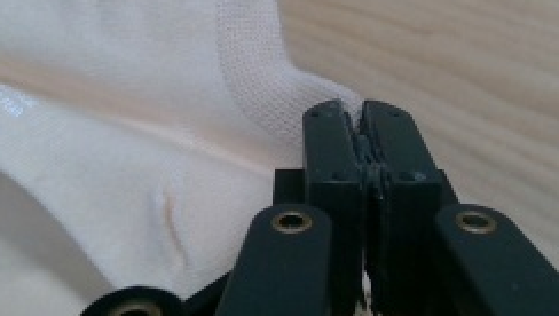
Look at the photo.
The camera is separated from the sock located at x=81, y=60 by 4.9 inches.
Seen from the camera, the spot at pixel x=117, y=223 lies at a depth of 4.7 inches.
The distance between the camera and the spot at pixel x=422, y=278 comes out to 3.1 inches.
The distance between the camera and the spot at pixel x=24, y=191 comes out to 7.7 inches.
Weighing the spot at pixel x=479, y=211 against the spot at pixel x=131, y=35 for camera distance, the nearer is the spot at pixel x=479, y=211.
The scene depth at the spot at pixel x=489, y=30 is 7.8 inches.
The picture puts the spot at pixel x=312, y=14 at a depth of 8.8 inches.
